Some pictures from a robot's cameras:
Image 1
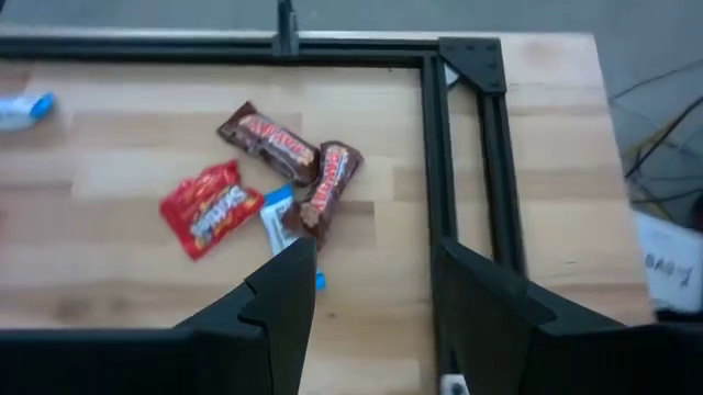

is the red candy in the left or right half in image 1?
left
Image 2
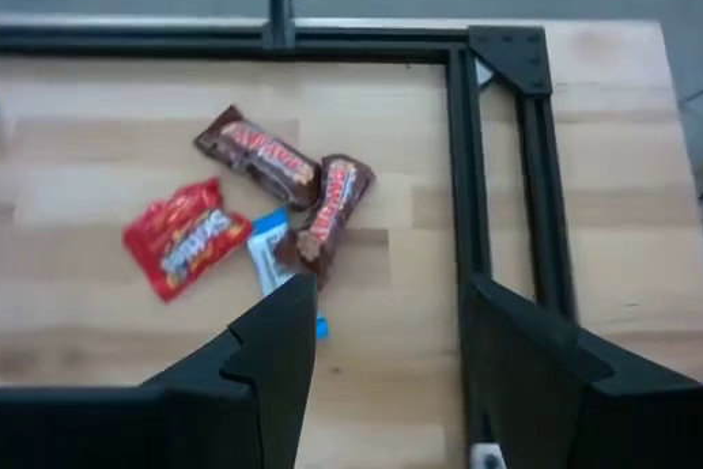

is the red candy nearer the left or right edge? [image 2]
left
